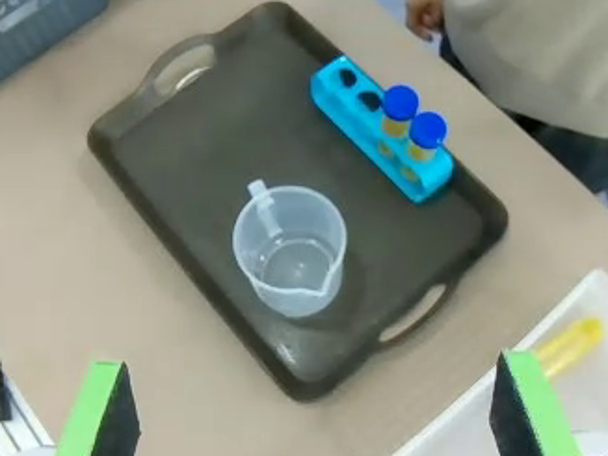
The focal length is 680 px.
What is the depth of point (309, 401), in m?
0.591
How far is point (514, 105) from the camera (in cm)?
83.1
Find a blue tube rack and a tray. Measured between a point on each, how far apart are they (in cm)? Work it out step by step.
Blue tube rack: at (350, 107), depth: about 68.0 cm
Tray: at (222, 116), depth: about 75.1 cm
Offset in the image plane: about 13.9 cm
Depth offset = 75.1 - 68.0 = 7.1 cm
Distance = sqrt(offset in the image plane^2 + depth offset^2) = sqrt(13.9^2 + 7.1^2) = 15.6 cm
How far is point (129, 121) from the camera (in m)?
0.750
